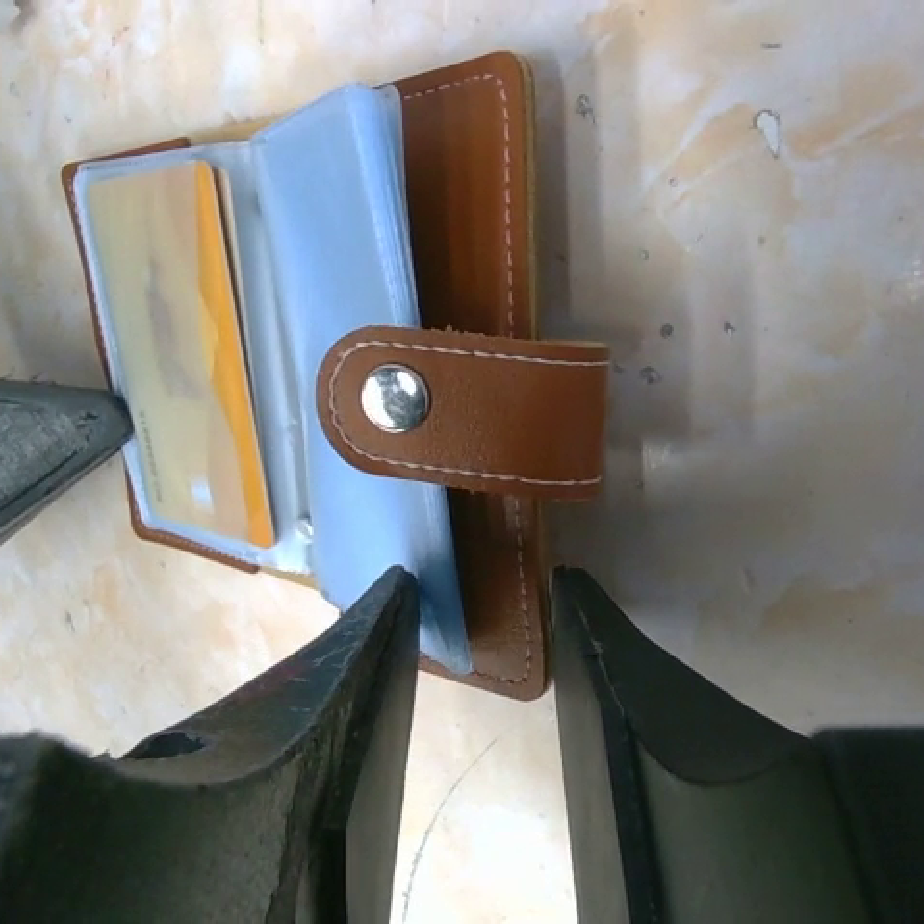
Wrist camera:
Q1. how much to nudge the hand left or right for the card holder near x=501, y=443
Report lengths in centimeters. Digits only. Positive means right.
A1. +0.3

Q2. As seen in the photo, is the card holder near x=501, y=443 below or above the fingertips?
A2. above

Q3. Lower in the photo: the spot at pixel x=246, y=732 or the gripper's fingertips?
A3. the spot at pixel x=246, y=732

